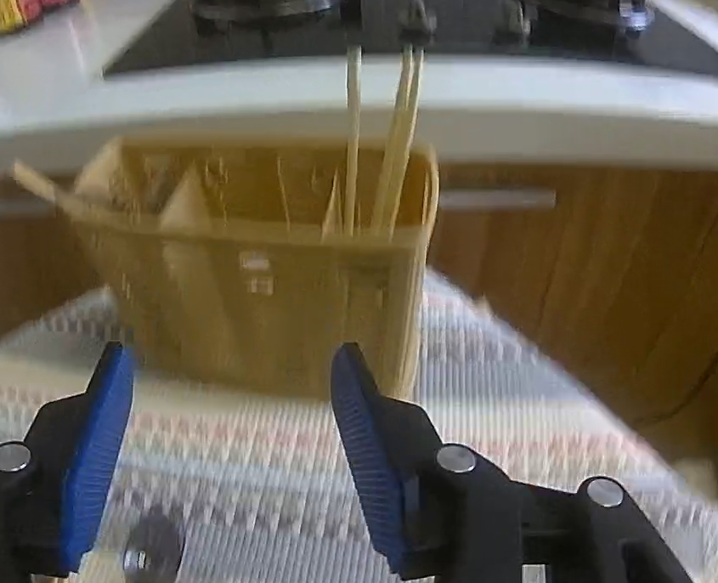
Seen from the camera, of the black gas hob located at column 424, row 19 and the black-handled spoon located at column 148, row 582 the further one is the black gas hob.
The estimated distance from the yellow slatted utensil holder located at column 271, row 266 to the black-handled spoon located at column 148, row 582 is 7.3 in.
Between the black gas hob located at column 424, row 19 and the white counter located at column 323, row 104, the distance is 6.8 in.
